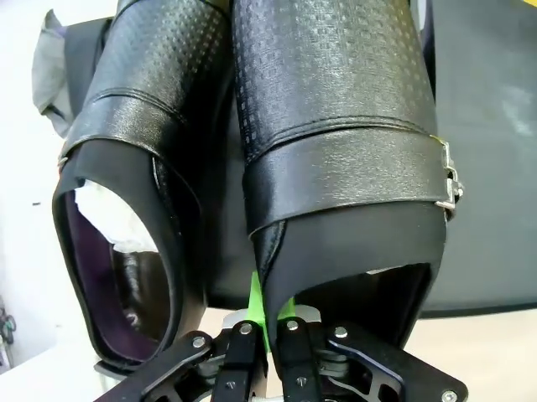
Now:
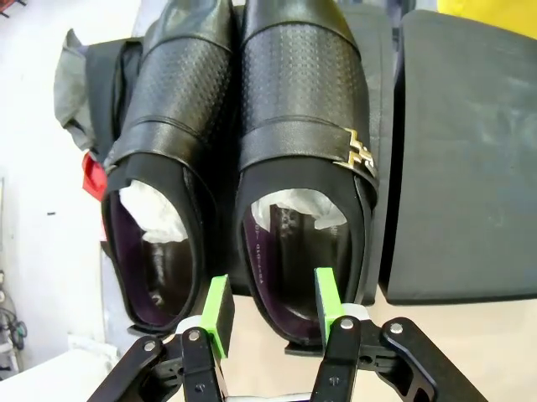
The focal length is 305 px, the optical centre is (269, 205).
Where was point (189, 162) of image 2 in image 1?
[160, 151]
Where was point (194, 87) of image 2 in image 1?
[171, 50]
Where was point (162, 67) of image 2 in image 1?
[132, 29]
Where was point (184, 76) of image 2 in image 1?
[159, 38]
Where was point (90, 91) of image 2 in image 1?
[68, 74]
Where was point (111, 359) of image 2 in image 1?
hidden
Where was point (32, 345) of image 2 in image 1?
[21, 339]
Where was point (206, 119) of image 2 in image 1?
[186, 91]
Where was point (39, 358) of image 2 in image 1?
[27, 352]
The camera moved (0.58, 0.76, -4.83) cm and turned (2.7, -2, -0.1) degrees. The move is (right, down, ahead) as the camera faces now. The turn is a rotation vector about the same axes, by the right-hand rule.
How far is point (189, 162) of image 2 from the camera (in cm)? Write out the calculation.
Same point in image 1: (160, 151)
Lens distortion: too large to triangulate
Depth by eye: about 16.8 cm
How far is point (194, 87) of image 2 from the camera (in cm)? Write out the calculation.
Same point in image 1: (171, 50)
Lens distortion: too large to triangulate
Depth by eye: about 18.2 cm
